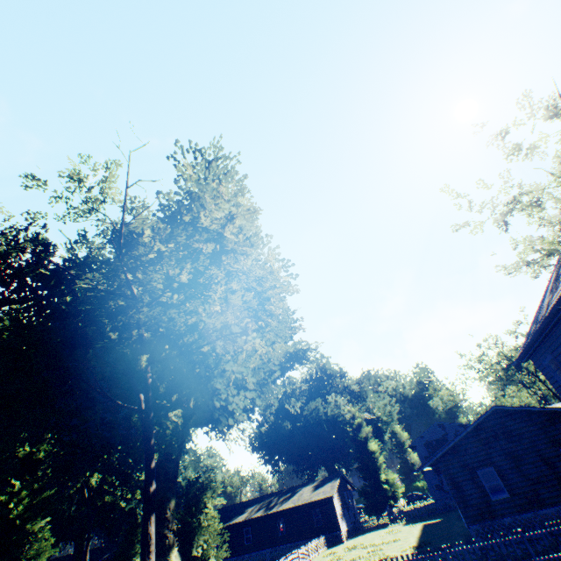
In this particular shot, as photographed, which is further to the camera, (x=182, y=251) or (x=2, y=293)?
(x=2, y=293)

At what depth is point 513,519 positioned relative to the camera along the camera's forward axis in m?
16.9

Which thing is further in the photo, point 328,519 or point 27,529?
point 27,529

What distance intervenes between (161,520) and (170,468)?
139 inches

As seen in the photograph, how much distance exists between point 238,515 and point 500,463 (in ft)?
115

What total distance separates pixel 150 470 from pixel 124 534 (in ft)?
95.5

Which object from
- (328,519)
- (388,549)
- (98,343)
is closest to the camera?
(98,343)

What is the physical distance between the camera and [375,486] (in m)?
40.7

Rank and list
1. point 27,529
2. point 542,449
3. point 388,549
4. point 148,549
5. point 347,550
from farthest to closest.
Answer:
point 27,529 > point 347,550 > point 388,549 > point 542,449 > point 148,549

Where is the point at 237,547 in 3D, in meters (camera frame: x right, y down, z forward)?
(-5.54, 34.76, 36.53)

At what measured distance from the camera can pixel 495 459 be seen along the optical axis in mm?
18500

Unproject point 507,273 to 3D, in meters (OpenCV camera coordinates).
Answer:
(21.83, -0.72, 26.92)

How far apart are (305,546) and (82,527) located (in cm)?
4130

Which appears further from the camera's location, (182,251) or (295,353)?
(295,353)

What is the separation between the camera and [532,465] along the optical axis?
17.7 m

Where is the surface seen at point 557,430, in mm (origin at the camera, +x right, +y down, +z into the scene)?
(17716, 9630, 17969)

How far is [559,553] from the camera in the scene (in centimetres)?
1232

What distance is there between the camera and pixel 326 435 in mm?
49688

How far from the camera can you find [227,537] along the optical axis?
21234mm

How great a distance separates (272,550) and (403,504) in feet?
95.3

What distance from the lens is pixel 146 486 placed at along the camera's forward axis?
1160 centimetres

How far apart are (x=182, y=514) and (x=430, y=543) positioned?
62.1ft

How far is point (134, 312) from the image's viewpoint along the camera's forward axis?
39.8 feet
